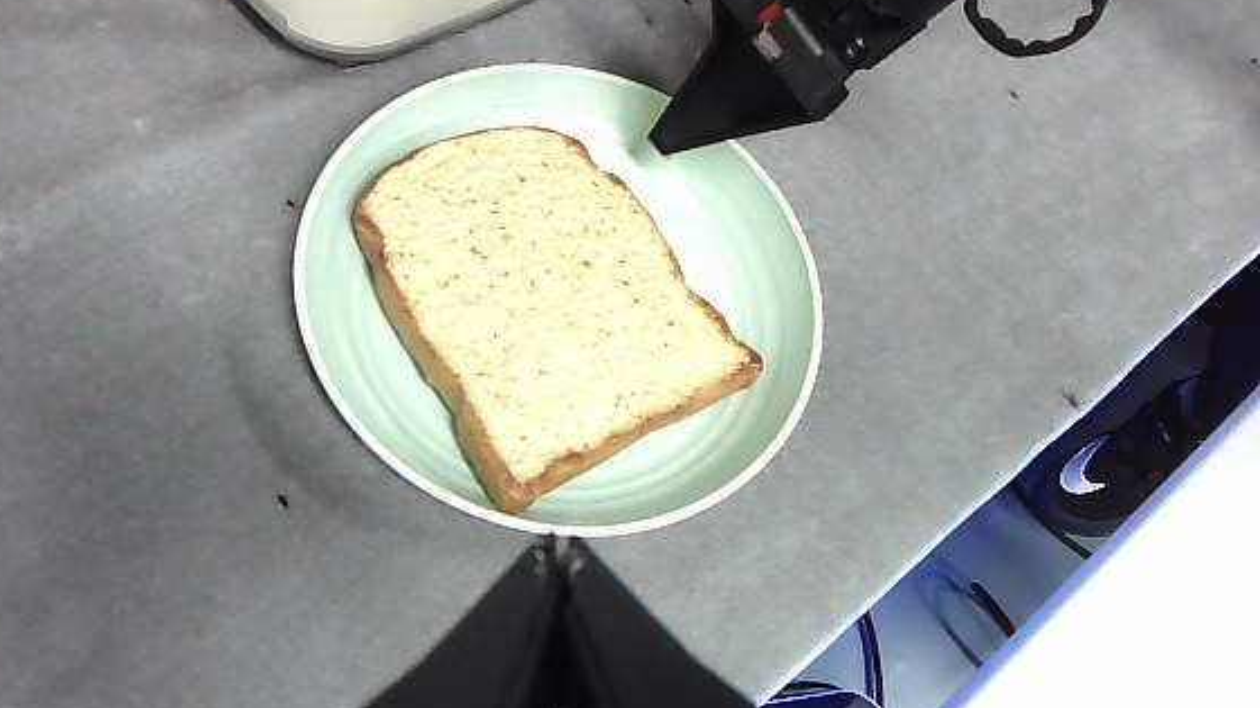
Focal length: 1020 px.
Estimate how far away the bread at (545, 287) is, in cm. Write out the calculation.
Actual size ≈ 10.9 cm
Edge pixels: (415, 360), (655, 227)
Apparent size = √((655 − 415)² + (360 − 227)²) = 274 px
Distance = focal length × actual size ÷ apparent size = 1020 × 10.9 ÷ 274 = 40.6 cm
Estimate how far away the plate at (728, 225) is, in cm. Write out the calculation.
Actual size ≈ 19.7 cm
Edge pixels: (295, 301), (818, 301)
Apparent size = 818 − 295 = 523 px
Distance = focal length × actual size ÷ apparent size = 1020 × 19.7 ÷ 523 = 38.4 cm
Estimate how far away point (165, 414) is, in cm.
35.7
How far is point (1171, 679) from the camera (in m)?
0.379
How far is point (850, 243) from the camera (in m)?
0.439
